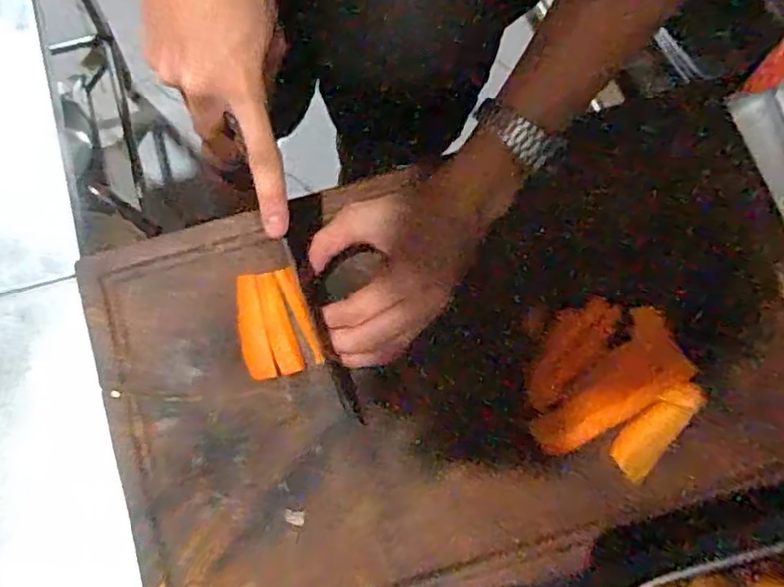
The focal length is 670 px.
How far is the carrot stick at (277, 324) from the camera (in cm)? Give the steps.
Edge pixels: (263, 273), (293, 374)
True size ≈ 7.5 cm
Size in the image = √((293 − 263)² + (374 − 273)²) = 105 px
Distance = focal length × true size / size in the image = 670 × 7.5 / 105 = 47.9 cm
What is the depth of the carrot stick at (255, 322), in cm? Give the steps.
Edge pixels: (240, 275), (263, 381)
True size ≈ 7.7 cm
Size in the image = √((263 − 240)² + (381 − 275)²) = 108 px
Distance = focal length × true size / size in the image = 670 × 7.7 / 108 = 47.8 cm
